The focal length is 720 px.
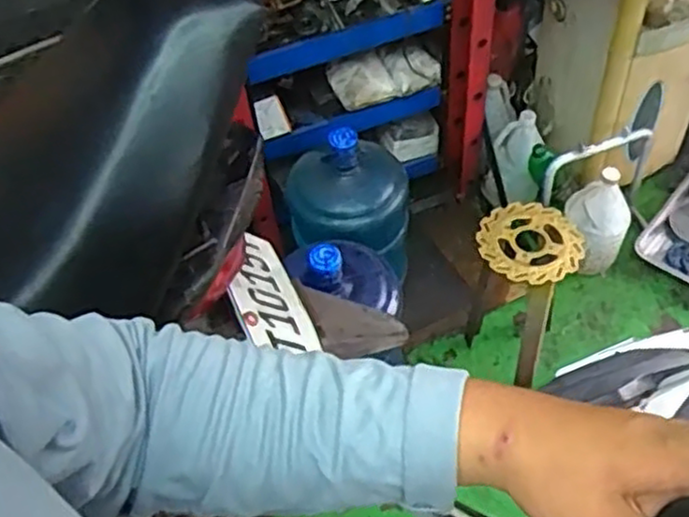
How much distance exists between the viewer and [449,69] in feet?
5.623

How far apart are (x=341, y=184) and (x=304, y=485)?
1121 millimetres

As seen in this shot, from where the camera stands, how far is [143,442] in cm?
38.8

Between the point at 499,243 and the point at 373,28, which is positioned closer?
the point at 499,243

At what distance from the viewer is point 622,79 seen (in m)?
1.689

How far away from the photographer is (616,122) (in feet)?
5.819

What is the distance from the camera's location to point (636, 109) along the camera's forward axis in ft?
5.607

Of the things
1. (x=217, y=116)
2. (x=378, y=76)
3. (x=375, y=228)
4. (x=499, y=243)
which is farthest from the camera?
(x=378, y=76)

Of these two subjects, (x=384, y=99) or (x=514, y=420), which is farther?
(x=384, y=99)

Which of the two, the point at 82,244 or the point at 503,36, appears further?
the point at 503,36

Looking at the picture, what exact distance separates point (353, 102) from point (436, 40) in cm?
24.5

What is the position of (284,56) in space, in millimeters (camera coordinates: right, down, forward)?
(-126, -422, 1511)

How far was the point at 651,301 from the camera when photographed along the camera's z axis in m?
1.712

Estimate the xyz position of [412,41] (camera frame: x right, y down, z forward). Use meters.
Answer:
(0.162, -0.516, 1.707)

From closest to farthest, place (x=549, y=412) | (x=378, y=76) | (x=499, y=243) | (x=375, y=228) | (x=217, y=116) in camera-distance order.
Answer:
(x=549, y=412) → (x=217, y=116) → (x=499, y=243) → (x=375, y=228) → (x=378, y=76)

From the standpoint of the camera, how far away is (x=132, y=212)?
59.0 centimetres

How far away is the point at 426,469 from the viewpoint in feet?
1.170

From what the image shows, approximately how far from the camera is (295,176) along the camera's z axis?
1574 mm

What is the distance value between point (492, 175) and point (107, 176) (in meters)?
1.488

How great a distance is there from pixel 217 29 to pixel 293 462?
13.31 inches

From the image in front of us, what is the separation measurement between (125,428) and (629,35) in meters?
1.541

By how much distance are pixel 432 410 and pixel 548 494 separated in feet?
0.222

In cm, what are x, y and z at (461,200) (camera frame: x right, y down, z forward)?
(31.2, -15.4, 191.1)
